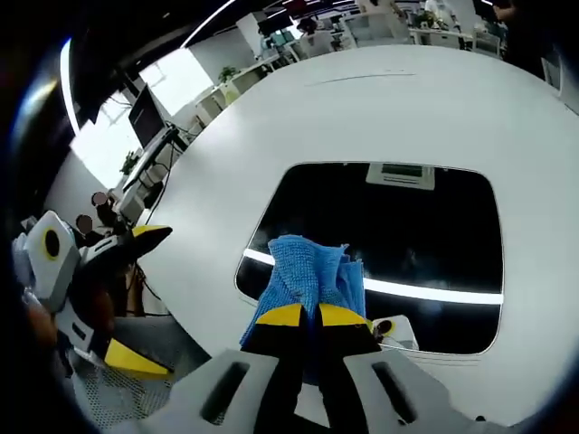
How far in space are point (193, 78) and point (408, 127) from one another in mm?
5195

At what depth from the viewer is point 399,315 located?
0.104m

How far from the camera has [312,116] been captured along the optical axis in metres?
0.308

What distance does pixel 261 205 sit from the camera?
0.224 metres

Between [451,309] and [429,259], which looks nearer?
[451,309]

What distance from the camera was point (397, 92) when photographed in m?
0.261

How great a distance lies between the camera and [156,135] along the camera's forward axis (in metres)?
0.567

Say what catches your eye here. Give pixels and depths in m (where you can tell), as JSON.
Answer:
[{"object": "mirror", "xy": [425, 226]}, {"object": "cleaning cloth", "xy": [308, 271], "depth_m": 0.112}]

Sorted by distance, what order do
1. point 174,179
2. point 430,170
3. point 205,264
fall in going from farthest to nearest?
point 174,179 → point 205,264 → point 430,170

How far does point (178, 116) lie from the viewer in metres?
3.331

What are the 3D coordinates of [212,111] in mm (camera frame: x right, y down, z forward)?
(-1982, -2454, 3491)

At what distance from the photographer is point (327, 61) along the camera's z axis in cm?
59.7

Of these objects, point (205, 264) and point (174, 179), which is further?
point (174, 179)

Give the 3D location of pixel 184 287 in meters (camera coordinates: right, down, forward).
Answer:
(-0.153, 0.091, 0.208)

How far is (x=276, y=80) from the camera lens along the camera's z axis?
680 millimetres

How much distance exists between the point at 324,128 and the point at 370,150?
0.322ft

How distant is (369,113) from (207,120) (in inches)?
180.58

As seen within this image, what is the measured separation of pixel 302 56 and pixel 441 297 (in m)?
2.357
